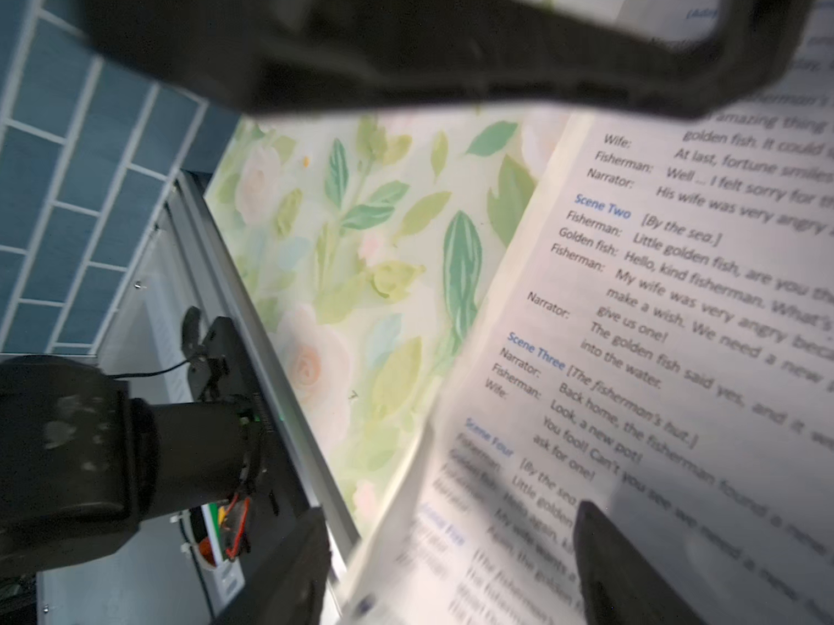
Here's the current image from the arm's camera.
Estimate how much forward motion is left before the fingertips draw level with the floral table cover at (364,262).
(1) 14.8 cm
(2) 5.8 cm
(3) 9.2 cm
(4) 23.7 cm
Answer: (1) 14.8 cm
From the wrist cam's point of view, where is the floral table cover at (364,262) relative to the gripper's aim, horizontally and vertically?
(1) left 4.5 cm and up 0.7 cm
(2) right 4.5 cm and up 0.7 cm
Answer: (1) left 4.5 cm and up 0.7 cm
